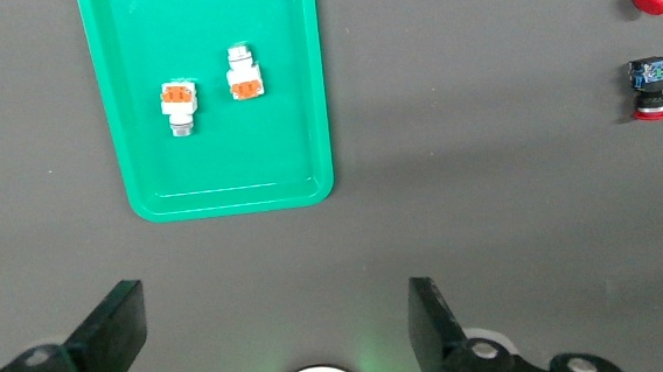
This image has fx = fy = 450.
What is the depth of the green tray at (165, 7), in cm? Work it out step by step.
Real span ≈ 26.4 cm
Edges: (100, 90), (321, 64)
Span in pixels = √((321 − 100)² + (90 − 64)²) = 223 px
Depth = focal length × real span ÷ span in pixels = 450 × 26.4 ÷ 223 = 53.3 cm
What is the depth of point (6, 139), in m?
0.577
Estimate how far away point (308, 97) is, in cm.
55.2
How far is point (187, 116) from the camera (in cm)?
54.8
